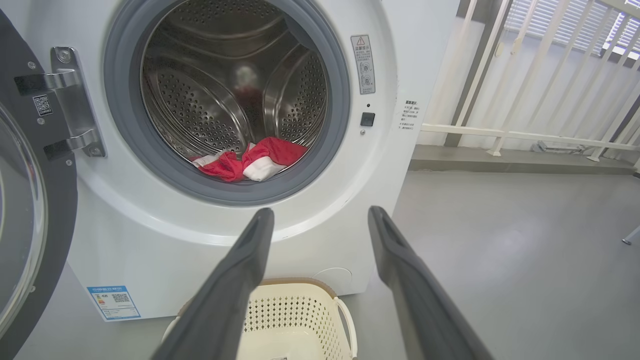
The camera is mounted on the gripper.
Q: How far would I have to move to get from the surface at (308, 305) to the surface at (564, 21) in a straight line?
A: 212.9 cm.
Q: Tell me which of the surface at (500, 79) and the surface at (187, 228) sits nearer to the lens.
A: The surface at (187, 228).
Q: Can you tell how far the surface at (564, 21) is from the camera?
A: 134.8 cm.
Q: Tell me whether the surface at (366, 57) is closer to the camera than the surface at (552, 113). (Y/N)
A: Y.
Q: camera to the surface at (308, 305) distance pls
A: 54.3 cm.
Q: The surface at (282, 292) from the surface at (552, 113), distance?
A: 229.5 cm.
